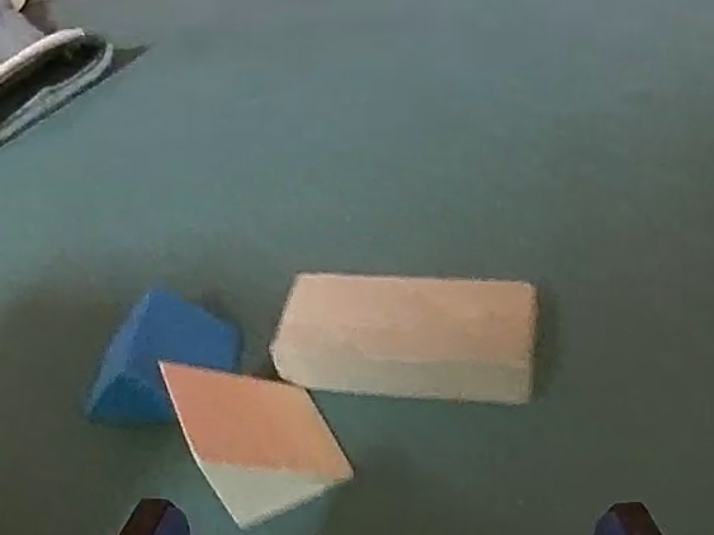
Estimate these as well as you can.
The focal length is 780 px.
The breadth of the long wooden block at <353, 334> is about 0.028 m.
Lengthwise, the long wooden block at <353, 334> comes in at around 0.060 m.
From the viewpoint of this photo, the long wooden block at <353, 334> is 0.180 m away.
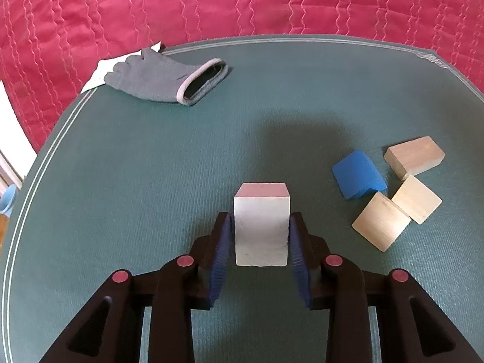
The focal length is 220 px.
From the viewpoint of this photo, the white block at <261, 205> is 0.112 m away.
